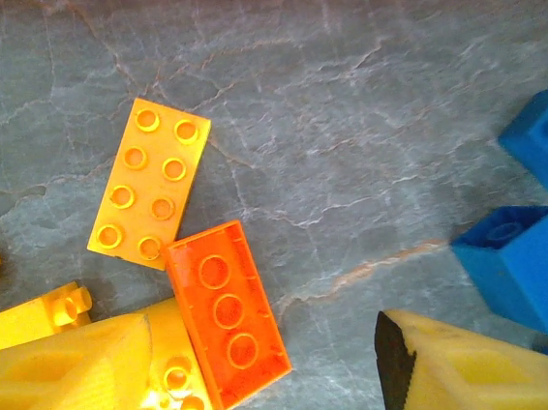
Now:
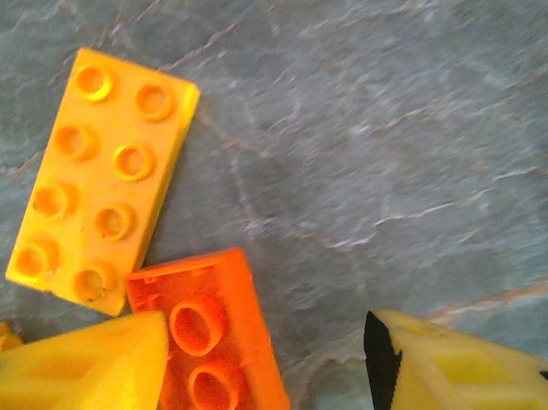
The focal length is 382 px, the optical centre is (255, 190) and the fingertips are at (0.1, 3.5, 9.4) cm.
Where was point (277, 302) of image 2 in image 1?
[262, 262]
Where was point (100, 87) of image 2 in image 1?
[152, 123]
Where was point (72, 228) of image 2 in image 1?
[135, 213]
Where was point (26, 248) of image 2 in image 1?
[105, 227]
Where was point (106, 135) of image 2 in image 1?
[156, 153]
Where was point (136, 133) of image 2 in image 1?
[175, 152]
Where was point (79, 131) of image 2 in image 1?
[140, 151]
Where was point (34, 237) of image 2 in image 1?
[110, 219]
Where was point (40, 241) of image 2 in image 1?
[114, 222]
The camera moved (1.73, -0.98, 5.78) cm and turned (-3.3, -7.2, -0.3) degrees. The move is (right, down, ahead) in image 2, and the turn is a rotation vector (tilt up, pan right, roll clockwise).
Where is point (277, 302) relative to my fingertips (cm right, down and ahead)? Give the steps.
In image 1: (262, 262)
Lens distortion: small
Corrected for the turn = (262, 262) rotated by (3.3, 7.2, 0.3) degrees = (310, 240)
Disparity in y = 240 - 302 = -62 px
Pixels from centre = 240 - 190 = 50 px
Depth = (focal length * move down - pixels from centre * move ahead) / disparity = (382 * (-0.98) - 50 * 5.78) / (-62) = (-374.36 - 289) / (-62) = -663.36 / (-62) = 10.7 cm
Right of the camera = (x - centre x) * depth / focal length = (277 - 255) * 10.7 / 382 = 0.6 cm
Down from the camera = (y - centre y) * depth / focal length = (302 - 190) * 10.7 / 382 = 3.1 cm
From the fingertips = (right, down, depth) - fingertips = (0.6, 3.1, 10.7) - (0.1, 3.5, 9.4) = (0.5, -0.4, 1.3) cm
Between the fingers? maybe
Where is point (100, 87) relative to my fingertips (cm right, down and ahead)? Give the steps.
In image 1: (152, 123)
Lens distortion: small
Corrected for the turn = (152, 123) rotated by (3.3, 7.2, 0.3) degrees = (202, 102)
Disparity in x = 202 - 100 = 102 px
Pixels from centre = 202 - 255 = -53 px
Depth = (focal length * move right - pixels from centre * move ahead) / disparity = (382 * 1.73 - (-53) * 5.78) / 102 = (660.86 - (-306.34)) / 102 = 967.2 / 102 = 9.5 cm
Right of the camera = (x - centre x) * depth / focal length = (100 - 255) * 9.5 / 382 = -3.9 cm
Down from the camera = (y - centre y) * depth / focal length = (87 - 190) * 9.5 / 382 = -2.6 cm
From the fingertips = (right, down, depth) - fingertips = (-3.9, -2.6, 9.5) - (0.1, 3.5, 9.4) = (-4.0, -6.1, 0.1) cm
Between the fingers? no
